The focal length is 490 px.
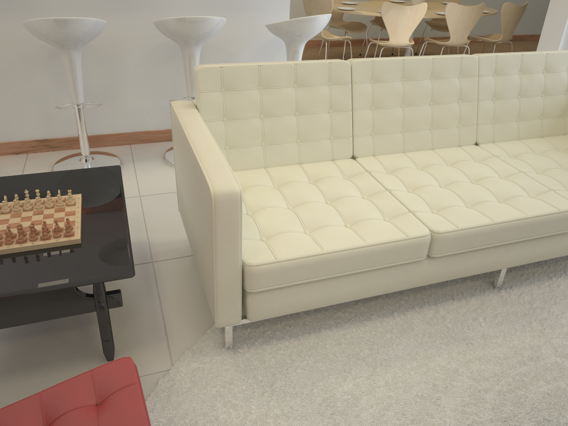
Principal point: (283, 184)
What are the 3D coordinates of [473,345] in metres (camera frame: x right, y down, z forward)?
(0.78, 0.66, 2.01)

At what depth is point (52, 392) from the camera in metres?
1.31

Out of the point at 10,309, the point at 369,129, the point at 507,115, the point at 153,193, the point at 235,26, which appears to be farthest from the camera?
the point at 235,26

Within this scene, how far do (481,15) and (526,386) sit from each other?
194 inches

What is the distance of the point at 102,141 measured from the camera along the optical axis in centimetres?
363

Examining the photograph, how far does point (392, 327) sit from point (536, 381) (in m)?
0.56

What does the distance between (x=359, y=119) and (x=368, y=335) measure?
3.55 feet

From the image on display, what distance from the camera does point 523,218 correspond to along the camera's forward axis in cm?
211

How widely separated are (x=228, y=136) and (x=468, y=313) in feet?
4.44

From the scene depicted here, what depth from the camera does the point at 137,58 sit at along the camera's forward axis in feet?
11.4

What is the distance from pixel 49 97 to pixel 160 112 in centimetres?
75

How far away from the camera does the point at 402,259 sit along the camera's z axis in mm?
1962

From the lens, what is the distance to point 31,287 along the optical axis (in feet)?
5.24

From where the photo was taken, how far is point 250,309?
72.2 inches

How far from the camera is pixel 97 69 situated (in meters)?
3.41

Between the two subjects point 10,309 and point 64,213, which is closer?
point 10,309

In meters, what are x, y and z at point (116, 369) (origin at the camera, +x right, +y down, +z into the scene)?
(-0.46, 0.51, 1.35)

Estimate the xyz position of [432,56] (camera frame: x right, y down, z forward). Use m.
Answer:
(0.80, -0.68, 2.63)

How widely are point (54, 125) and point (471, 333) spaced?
2983mm

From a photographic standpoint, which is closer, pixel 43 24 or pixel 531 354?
pixel 531 354

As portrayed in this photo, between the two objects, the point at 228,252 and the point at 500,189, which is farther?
the point at 500,189

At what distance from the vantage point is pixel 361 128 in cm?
255

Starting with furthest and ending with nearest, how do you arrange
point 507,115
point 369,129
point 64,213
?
point 507,115, point 369,129, point 64,213
